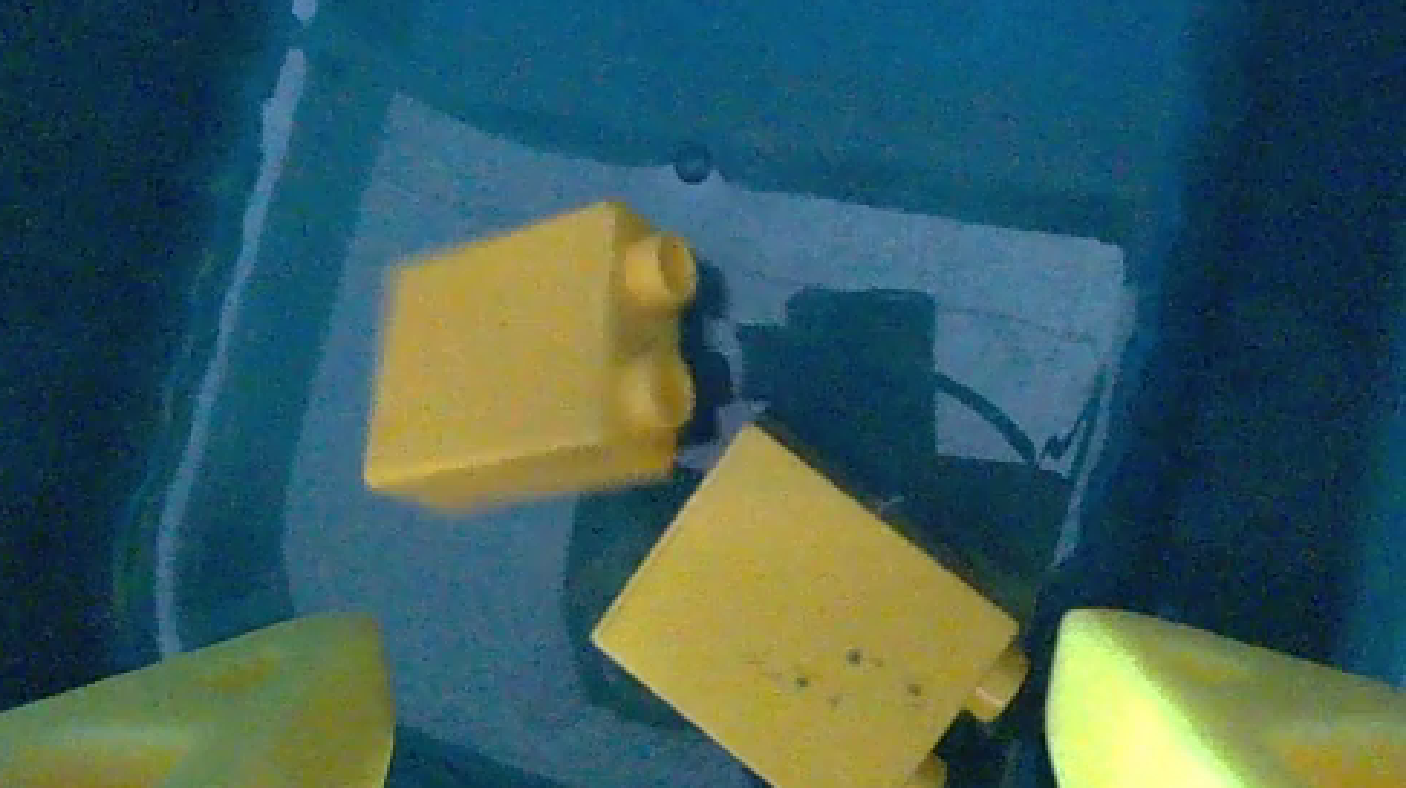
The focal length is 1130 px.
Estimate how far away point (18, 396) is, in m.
0.146
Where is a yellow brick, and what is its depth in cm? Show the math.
Location: (783, 613)
Opposite edges: (668, 533), (937, 737)
Span in pixels = √((937 - 668)² + (737 - 533)²) = 338 px
Real span ≈ 3.7 cm
Distance from the camera = focal length × real span / span in pixels = 1130 × 3.7 / 338 = 12.4 cm
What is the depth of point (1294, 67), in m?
0.142
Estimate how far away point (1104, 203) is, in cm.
15.8
